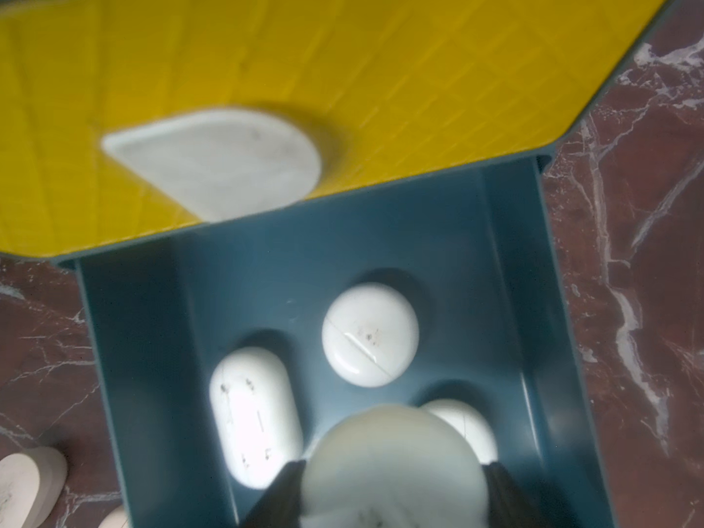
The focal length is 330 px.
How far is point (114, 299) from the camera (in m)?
0.141
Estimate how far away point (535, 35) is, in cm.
6.6
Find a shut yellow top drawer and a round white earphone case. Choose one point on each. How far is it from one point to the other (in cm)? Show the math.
Shut yellow top drawer: at (387, 77), depth ~ 6.8 cm
Round white earphone case: at (394, 503), depth ~ 7.8 cm
Difference in the image plane ~ 8.8 cm
Depth difference = 7.8 - 6.8 = 1.0 cm
Distance = sqrt(difference in the image plane**2 + depth difference**2) = sqrt(8.8**2 + 1.0**2) = 8.9 cm
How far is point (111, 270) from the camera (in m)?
0.143
